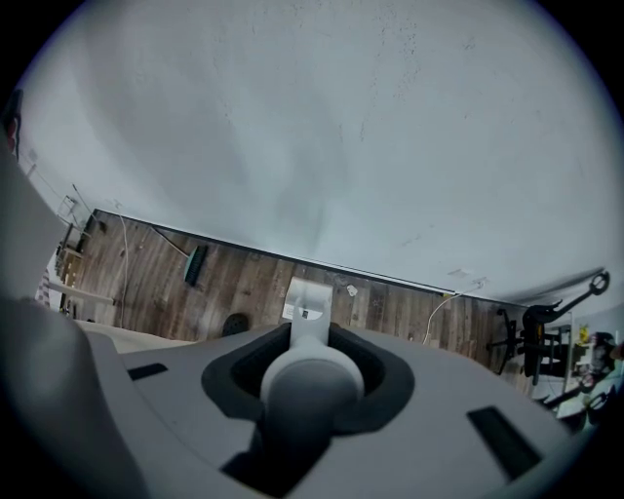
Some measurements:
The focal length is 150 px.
Question: How far back from the lens is pixel (x=336, y=271), in cm?
Answer: about 82 centimeters

Question: Could you tell me how far apart pixel (x=436, y=222) and pixel (x=273, y=236) really are, in cm?
Answer: about 56 centimeters

Question: which is deeper pixel (x=203, y=131) or pixel (x=418, y=301)
Answer: pixel (x=418, y=301)

Question: Give me the direct distance from pixel (x=418, y=301) to pixel (x=394, y=134). Use cm.
Answer: about 98 centimeters

Question: Which has the larger depth value, pixel (x=394, y=134) or pixel (x=273, y=236)?
Answer: pixel (x=273, y=236)

Question: pixel (x=436, y=222) further than 16 centimeters from cam
Answer: yes

